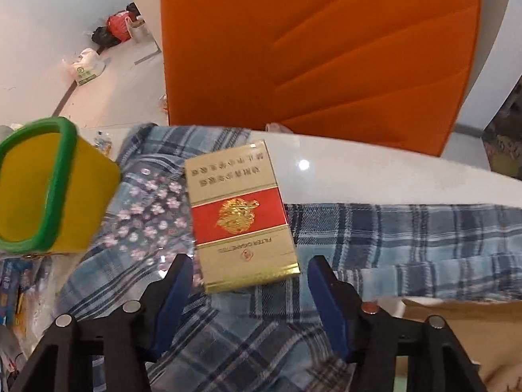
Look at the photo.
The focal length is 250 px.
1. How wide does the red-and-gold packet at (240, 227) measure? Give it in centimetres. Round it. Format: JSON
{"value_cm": 5}
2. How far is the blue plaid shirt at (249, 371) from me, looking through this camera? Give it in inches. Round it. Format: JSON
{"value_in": 5}
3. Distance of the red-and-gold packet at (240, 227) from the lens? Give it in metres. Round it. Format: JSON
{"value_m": 0.13}
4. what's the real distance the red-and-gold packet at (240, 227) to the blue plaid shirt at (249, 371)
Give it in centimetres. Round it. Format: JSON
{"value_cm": 9}
